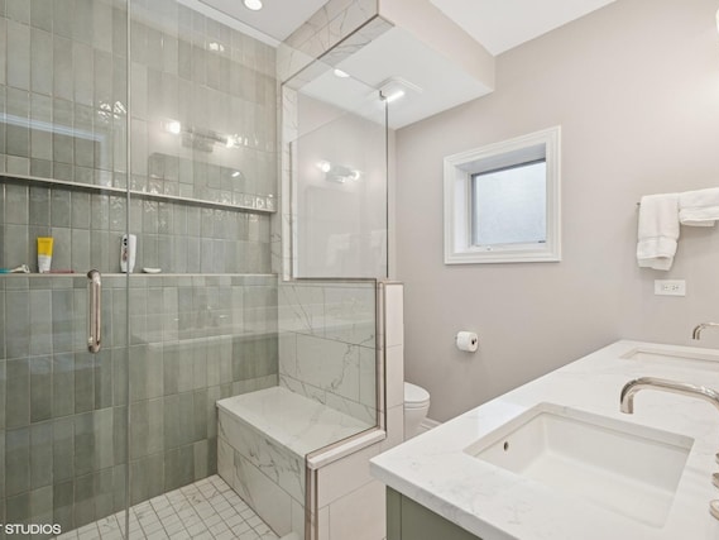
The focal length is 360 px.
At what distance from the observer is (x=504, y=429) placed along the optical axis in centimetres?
85

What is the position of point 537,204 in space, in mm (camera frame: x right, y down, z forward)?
(1143, -420, 2298)

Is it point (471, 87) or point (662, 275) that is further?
point (471, 87)

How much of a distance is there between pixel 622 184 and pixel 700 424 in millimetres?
1397

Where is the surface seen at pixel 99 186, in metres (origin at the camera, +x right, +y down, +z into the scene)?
(-1.19, -0.38, 1.65)

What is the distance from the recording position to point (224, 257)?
2022mm

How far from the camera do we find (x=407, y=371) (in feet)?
9.24

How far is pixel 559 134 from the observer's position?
2049 mm

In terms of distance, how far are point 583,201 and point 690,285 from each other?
625 mm

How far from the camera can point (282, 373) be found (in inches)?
80.8

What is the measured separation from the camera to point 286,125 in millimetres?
2130

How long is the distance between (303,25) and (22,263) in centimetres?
188

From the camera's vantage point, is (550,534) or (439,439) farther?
(439,439)

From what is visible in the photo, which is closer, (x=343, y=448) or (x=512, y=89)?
(x=343, y=448)

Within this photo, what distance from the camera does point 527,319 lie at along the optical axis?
7.07 ft

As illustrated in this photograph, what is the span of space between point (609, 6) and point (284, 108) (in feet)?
5.97

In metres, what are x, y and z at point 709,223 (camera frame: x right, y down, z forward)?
(1.49, -0.20, 1.52)

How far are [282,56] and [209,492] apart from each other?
8.05 feet

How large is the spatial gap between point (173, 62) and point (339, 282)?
1.40m

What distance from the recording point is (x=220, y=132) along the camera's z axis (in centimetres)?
194

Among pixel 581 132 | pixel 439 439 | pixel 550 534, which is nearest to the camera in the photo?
pixel 550 534

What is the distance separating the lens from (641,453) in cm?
83

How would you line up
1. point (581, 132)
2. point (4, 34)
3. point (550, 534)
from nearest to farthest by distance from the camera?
point (550, 534), point (4, 34), point (581, 132)
